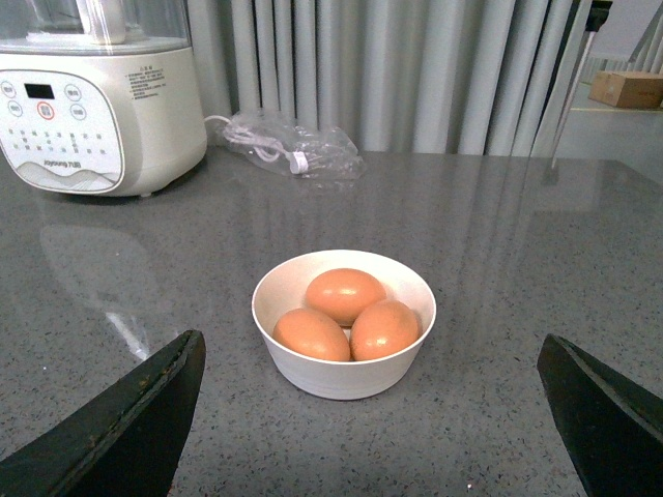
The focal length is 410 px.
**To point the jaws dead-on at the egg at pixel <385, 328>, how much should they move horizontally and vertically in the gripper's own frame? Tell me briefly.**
Shift 24 millimetres right and 92 millimetres down.

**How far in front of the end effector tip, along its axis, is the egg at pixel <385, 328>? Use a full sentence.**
In the pointing direction, the distance still to close between the jaws and the egg at pixel <385, 328> is 115 millimetres.

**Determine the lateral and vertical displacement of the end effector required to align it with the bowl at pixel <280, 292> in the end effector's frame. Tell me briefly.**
Go 46 millimetres left and 101 millimetres down.

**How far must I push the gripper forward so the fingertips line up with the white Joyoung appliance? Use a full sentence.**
Moving straight along its axis, the tool tip reaches the level of the white Joyoung appliance after 367 millimetres.

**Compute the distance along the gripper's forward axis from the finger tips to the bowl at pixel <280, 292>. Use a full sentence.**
Projected onto the approach axis, the distance from the fingertips to the bowl comes to 165 millimetres.

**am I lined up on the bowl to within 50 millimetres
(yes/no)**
no

